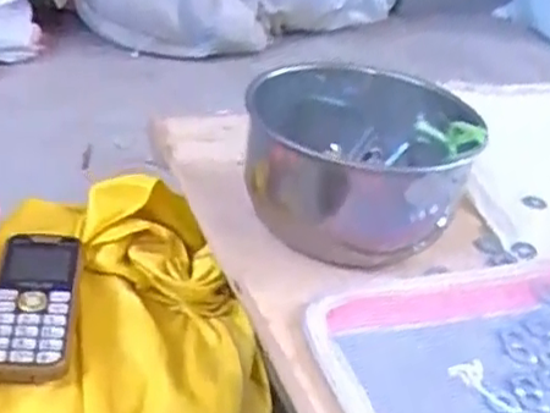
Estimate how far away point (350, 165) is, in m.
0.51
